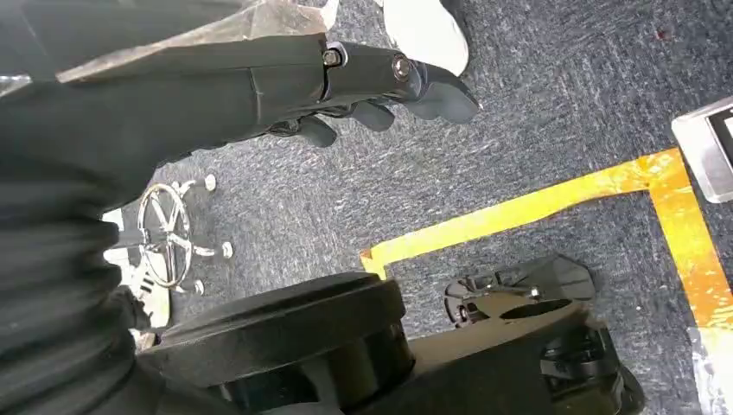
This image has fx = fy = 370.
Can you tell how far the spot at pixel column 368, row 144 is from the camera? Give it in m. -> About 0.72 m.
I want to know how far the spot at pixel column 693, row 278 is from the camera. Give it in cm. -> Looks like 45 cm.
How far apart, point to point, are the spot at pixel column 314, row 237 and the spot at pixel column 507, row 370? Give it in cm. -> They're about 69 cm apart.
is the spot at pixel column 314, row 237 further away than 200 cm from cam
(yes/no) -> no
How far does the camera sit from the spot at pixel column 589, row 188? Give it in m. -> Close to 0.51 m.
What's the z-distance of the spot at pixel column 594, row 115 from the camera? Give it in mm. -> Estimated at 501 mm.
